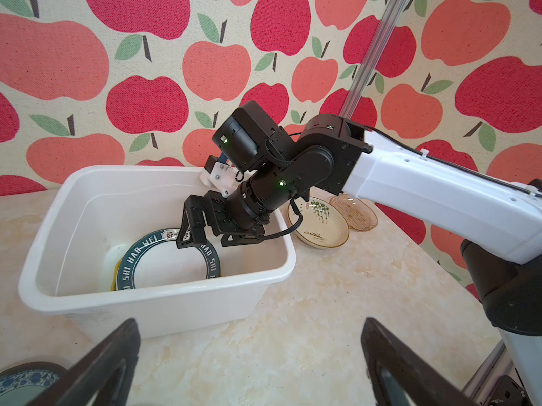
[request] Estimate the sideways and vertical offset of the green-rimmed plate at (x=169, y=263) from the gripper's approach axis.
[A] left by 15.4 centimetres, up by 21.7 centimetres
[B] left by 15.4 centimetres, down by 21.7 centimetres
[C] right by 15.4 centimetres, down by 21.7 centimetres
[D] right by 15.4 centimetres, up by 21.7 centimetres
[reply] B
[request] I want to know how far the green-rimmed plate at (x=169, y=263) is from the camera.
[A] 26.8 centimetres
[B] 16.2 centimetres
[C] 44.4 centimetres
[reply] C
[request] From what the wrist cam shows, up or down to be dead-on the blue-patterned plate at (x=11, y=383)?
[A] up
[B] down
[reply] B
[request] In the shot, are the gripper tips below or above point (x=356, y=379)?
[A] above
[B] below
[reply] A
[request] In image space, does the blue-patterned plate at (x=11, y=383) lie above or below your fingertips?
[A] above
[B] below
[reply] B
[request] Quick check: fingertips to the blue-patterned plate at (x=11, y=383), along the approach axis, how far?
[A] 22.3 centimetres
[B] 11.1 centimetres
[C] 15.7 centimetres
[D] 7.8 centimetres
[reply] B
